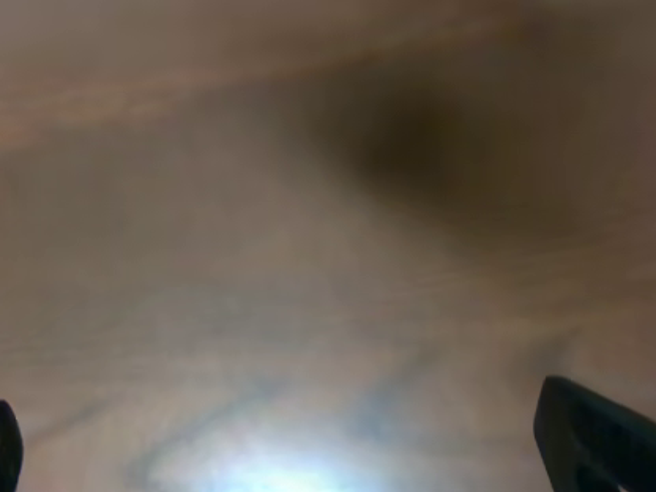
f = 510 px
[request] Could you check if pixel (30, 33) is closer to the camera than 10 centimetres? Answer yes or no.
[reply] no
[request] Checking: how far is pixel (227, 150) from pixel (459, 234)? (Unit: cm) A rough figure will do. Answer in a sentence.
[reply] From pixel (227, 150) to pixel (459, 234) it is 15 centimetres.
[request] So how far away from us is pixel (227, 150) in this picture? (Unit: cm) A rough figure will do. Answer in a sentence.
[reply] In camera coordinates, pixel (227, 150) has a depth of 31 centimetres.
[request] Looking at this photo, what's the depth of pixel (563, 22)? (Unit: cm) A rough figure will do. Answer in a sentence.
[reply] The depth of pixel (563, 22) is 31 centimetres.
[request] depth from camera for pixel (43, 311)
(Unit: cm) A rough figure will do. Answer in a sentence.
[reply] The estimated depth of pixel (43, 311) from the camera is 31 centimetres.
